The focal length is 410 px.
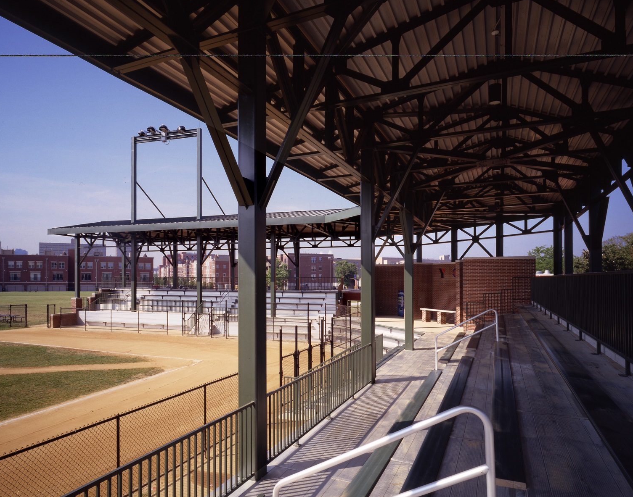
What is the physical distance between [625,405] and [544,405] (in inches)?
44.2

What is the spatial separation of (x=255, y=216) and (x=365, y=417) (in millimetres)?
5016

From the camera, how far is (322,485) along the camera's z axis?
17.8 feet

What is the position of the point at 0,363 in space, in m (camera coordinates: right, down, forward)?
(-14.15, 5.12, 18.14)

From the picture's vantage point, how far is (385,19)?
6041 mm

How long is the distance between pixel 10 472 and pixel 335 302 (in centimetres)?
2378

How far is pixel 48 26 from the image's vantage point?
4588 millimetres

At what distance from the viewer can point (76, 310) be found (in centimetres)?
3264

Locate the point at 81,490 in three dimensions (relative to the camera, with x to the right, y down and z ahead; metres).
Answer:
(-2.04, 2.10, 3.57)

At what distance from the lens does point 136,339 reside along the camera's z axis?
25119 mm

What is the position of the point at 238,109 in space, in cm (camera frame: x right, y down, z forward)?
(-110, -196, 566)

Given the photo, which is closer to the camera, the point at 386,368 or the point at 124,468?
the point at 124,468

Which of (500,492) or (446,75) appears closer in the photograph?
(500,492)

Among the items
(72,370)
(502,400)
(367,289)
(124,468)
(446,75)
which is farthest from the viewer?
(72,370)

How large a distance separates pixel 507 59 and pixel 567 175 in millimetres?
10256

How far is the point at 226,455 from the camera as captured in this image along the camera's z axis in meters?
5.27

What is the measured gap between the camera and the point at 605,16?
19.2 ft

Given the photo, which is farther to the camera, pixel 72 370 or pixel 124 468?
pixel 72 370

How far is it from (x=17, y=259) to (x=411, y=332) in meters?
79.4

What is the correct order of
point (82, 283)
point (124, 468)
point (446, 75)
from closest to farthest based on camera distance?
point (124, 468) < point (446, 75) < point (82, 283)

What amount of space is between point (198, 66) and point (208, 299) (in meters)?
31.3

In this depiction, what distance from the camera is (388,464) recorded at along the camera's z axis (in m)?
5.42

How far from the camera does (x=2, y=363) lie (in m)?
18.1
